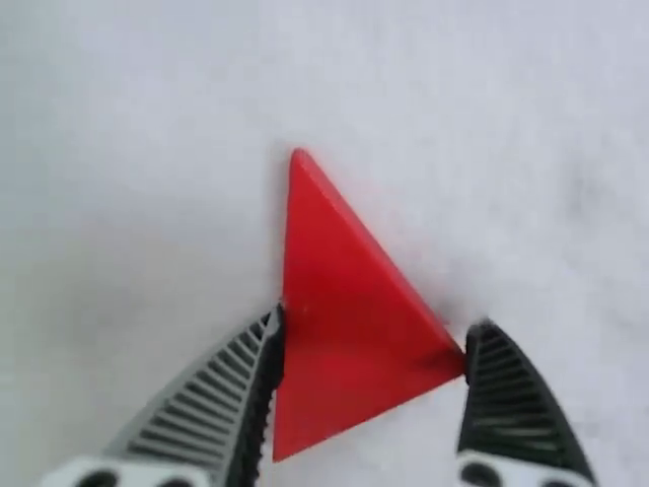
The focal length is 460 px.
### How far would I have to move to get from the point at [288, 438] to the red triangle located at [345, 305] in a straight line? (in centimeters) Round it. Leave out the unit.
5

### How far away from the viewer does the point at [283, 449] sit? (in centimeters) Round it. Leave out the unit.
14

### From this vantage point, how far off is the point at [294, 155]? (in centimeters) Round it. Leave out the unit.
11

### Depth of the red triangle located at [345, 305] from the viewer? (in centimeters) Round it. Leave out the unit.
12

